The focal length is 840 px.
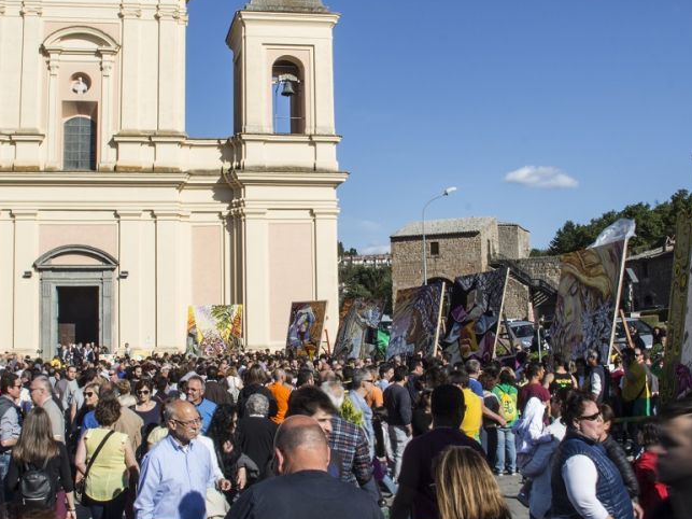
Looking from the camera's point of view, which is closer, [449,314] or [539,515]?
[539,515]

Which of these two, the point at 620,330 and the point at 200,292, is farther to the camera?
the point at 200,292

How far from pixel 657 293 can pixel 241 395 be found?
42.2 m

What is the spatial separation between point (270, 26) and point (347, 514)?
2815cm

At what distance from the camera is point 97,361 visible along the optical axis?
19174mm

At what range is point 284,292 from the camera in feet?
95.7

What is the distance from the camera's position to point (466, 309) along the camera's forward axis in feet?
60.6

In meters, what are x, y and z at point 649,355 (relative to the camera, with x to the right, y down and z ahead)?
(6.15, 1.95, 17.45)

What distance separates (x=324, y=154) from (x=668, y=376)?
19336 mm

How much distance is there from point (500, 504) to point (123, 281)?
25.6 metres

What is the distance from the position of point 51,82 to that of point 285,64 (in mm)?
8580

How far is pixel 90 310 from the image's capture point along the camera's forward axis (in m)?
31.4

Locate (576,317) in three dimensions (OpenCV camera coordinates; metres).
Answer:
(4.04, 1.01, 15.03)

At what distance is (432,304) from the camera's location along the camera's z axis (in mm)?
18672

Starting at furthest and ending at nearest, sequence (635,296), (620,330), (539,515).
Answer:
(635,296), (620,330), (539,515)

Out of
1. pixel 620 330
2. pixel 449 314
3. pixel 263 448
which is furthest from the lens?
pixel 620 330

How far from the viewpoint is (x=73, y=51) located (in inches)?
1143

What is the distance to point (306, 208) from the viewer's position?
97.3 ft

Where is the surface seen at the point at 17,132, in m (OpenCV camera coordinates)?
(-11.18, -4.30, 27.75)

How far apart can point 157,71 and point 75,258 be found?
722cm

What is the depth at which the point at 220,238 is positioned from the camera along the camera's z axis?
3002 centimetres

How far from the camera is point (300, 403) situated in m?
6.06

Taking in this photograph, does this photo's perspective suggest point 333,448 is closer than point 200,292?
Yes
